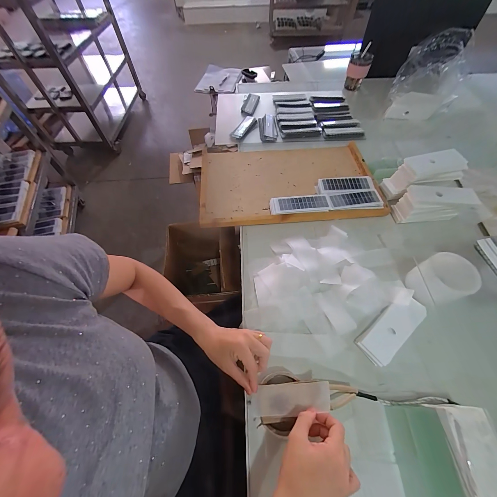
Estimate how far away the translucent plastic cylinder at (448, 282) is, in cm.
45.8
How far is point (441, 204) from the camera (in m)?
0.540
